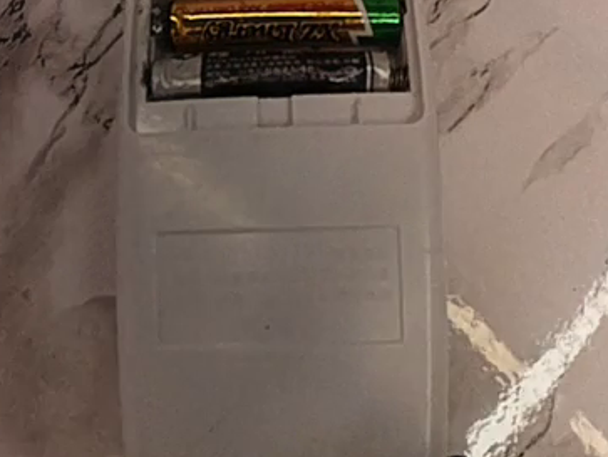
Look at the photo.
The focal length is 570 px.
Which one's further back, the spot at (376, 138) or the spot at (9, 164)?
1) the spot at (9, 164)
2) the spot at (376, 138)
1
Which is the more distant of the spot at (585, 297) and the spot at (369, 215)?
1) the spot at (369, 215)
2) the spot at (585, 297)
2
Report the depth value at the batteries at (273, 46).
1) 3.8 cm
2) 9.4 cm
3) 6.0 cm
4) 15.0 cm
2
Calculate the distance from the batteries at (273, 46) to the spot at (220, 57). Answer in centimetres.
1.0 cm.
